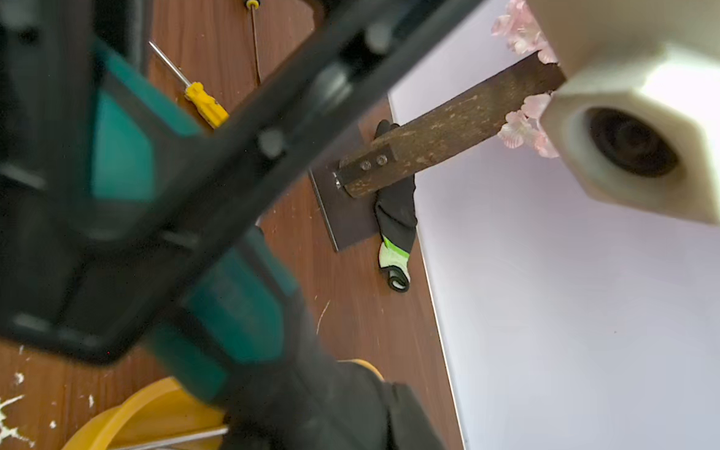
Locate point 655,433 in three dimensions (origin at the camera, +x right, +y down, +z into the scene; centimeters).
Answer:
(30.6, 20.1, 50.0)

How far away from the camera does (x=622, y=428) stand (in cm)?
51.5

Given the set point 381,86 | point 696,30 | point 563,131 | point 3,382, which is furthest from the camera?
point 3,382

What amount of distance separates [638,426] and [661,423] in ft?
0.070

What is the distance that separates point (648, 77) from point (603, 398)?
0.537 m

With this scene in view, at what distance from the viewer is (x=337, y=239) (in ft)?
1.618

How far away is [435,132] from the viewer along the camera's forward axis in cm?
42.7

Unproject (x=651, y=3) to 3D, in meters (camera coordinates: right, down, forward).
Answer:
(0.052, -0.038, 0.077)

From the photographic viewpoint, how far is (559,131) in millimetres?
102

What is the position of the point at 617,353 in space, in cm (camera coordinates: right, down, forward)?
(28.6, 13.1, 52.4)

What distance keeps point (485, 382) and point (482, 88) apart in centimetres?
37.0

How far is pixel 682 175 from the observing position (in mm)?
89

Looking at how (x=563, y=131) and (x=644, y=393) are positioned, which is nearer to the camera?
(x=563, y=131)

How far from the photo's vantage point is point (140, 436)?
24.5 cm

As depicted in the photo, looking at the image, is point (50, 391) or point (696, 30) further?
point (50, 391)

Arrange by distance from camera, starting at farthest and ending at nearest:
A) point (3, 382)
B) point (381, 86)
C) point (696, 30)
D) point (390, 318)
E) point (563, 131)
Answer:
point (390, 318), point (3, 382), point (563, 131), point (696, 30), point (381, 86)

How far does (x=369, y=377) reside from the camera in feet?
0.315

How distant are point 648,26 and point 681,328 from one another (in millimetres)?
521

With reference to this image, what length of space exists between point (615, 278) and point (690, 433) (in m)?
0.151

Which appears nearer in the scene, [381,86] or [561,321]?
[381,86]

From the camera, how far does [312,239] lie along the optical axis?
0.458 m

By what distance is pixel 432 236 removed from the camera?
0.659m
